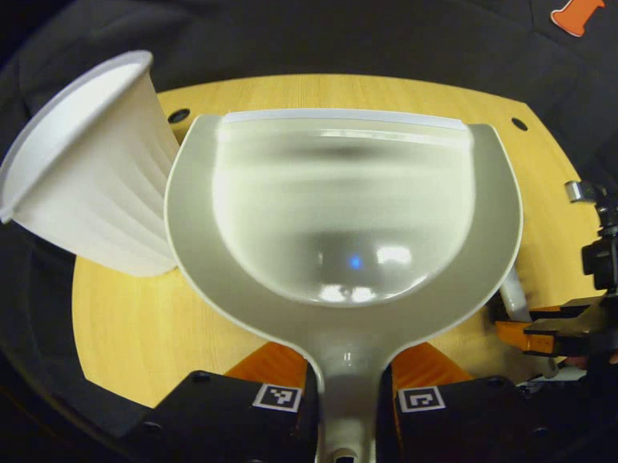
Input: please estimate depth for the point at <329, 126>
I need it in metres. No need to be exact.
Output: 0.14 m
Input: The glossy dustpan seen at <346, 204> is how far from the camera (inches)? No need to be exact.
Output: 6 in
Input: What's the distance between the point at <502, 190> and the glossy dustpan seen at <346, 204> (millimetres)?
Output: 93 mm
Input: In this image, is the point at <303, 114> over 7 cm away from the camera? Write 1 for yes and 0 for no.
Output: 1
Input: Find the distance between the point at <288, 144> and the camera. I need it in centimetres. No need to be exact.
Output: 15 cm
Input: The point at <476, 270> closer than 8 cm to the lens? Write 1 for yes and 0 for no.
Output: 0
